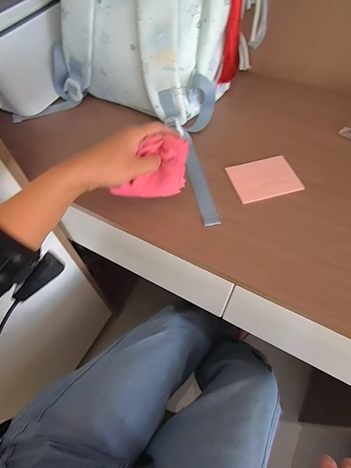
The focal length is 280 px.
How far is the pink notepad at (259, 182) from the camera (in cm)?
44.3
